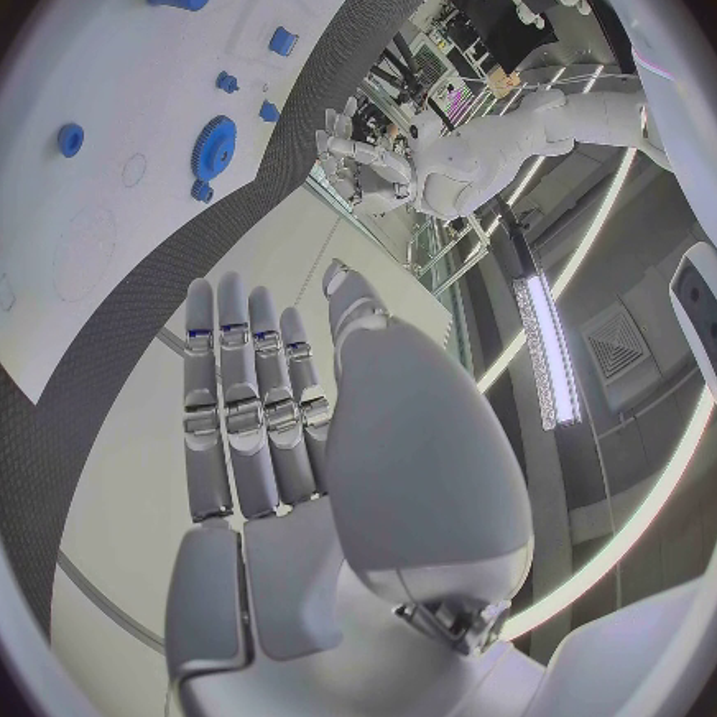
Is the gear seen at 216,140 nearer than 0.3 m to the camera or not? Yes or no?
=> Yes
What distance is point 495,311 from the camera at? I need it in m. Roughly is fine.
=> About 2.56 m
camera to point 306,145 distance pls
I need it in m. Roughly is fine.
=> About 0.46 m
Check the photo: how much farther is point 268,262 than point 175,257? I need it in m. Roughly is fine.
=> About 0.93 m
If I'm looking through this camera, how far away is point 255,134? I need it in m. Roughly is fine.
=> About 0.24 m
